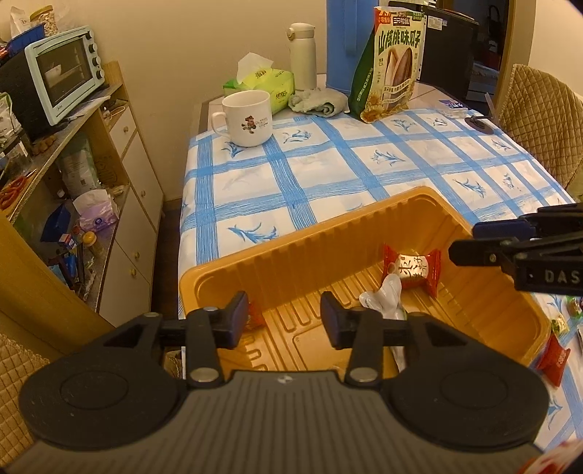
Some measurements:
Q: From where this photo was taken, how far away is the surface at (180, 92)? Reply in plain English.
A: The camera sees the surface at (180, 92) at a depth of 41.0 in.
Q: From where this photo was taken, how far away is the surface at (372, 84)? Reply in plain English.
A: The camera sees the surface at (372, 84) at a depth of 17.5 in.
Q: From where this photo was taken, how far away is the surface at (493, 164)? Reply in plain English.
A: The camera sees the surface at (493, 164) at a depth of 16.5 in.
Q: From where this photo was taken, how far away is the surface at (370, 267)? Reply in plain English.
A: The camera sees the surface at (370, 267) at a depth of 11.2 in.
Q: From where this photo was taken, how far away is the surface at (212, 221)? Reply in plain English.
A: The camera sees the surface at (212, 221) at a depth of 13.6 in.
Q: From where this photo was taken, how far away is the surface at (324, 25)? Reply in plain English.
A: The camera sees the surface at (324, 25) at a depth of 36.5 in.
